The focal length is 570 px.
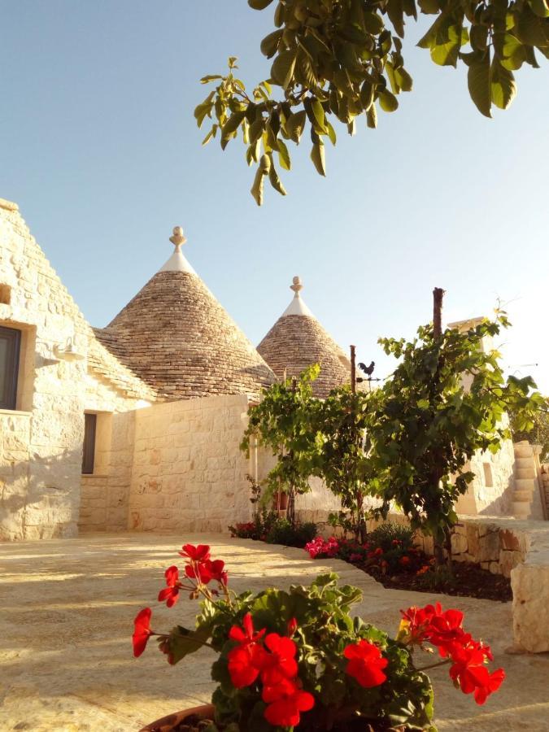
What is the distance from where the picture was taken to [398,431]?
4.75 m

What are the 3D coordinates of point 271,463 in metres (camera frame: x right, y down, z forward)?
(-0.06, 1.76, 10.23)

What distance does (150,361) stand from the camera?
1469cm

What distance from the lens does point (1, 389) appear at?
8.71 metres

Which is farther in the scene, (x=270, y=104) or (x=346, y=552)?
(x=346, y=552)

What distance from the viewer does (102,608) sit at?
12.3ft

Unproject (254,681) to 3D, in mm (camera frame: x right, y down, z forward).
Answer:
(-44, 680, 1222)

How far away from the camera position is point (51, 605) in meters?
3.79

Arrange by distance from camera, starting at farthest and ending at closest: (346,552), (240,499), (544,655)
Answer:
(240,499), (346,552), (544,655)

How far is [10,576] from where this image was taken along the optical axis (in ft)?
16.1

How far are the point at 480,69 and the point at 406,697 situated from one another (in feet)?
5.34

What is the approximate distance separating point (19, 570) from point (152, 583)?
1.46 metres

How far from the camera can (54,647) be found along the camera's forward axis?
2.87 metres

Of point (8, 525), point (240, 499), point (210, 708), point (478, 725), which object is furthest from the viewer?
point (240, 499)

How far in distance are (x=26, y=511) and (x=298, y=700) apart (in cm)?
851

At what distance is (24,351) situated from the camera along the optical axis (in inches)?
356

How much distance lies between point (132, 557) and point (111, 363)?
6554mm

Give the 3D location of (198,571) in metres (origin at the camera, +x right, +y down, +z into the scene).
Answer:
(-0.22, 0.60, 1.64)

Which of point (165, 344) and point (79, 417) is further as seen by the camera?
point (165, 344)

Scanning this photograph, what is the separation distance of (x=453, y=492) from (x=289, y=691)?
414 cm

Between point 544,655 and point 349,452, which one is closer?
point 544,655

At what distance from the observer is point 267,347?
2116 cm

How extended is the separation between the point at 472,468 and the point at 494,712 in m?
8.96
